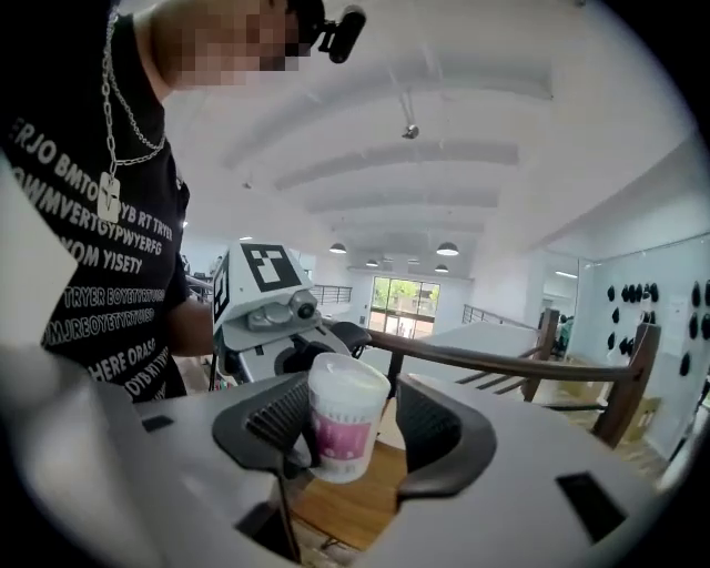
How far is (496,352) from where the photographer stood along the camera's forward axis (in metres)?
1.66

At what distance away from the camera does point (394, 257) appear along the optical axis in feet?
18.02

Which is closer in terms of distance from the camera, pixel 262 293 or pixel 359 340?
pixel 262 293

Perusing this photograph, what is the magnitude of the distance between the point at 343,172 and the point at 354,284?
3751 mm

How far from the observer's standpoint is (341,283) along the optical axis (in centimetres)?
610.8

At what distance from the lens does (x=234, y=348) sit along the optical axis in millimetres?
108

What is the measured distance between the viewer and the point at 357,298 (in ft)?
19.92

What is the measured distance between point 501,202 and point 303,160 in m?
4.38

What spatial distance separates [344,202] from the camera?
4363 mm

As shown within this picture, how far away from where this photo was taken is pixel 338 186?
372.7cm

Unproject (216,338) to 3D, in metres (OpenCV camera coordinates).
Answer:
(-0.131, 0.044, 0.130)

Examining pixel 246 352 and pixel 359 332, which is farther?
pixel 359 332

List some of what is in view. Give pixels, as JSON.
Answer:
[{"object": "container", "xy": [341, 433]}]

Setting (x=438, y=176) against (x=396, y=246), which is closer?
(x=438, y=176)

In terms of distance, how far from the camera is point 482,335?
1.76 meters

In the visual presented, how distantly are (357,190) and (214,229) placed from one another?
144.60 inches

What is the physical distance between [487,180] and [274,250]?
13.547 feet

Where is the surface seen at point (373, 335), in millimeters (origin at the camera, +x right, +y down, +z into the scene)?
(87, 208, 785)
